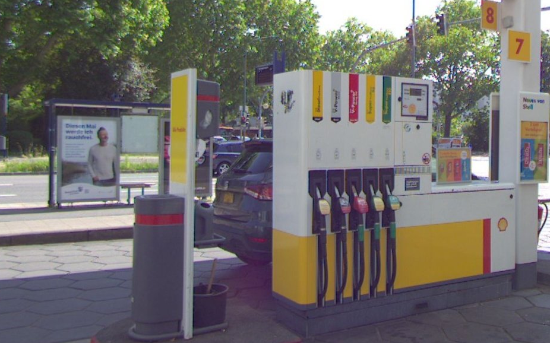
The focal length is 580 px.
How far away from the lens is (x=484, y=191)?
5.22 meters

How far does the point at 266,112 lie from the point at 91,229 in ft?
18.3

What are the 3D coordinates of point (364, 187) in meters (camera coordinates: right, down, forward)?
(0.71, 0.12, 4.61)

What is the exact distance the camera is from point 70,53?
41.0 metres

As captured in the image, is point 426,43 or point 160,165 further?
point 426,43

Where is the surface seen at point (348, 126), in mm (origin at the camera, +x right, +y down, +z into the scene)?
(581, -336, 4509)

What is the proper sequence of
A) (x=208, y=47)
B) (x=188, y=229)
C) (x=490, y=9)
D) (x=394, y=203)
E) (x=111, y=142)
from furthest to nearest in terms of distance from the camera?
(x=208, y=47), (x=111, y=142), (x=188, y=229), (x=490, y=9), (x=394, y=203)

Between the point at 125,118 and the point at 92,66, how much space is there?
1139 inches

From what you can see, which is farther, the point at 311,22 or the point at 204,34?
the point at 311,22

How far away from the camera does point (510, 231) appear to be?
565 centimetres

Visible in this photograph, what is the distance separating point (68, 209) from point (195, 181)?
3474 mm

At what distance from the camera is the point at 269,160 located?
4674mm

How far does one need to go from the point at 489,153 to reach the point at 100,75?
3859cm

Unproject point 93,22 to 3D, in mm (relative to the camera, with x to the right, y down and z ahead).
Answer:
(-11110, -8914, 37589)

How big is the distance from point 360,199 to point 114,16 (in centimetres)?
3696

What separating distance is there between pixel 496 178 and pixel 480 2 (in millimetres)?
1739

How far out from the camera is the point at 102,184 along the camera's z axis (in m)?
14.0

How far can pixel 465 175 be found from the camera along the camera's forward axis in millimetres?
5440

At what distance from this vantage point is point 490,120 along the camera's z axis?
5.77 metres

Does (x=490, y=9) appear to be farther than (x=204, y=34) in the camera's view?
No

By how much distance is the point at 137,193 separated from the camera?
4.04m

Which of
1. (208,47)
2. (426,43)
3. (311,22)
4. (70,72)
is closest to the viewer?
(70,72)

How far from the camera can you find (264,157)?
452 centimetres
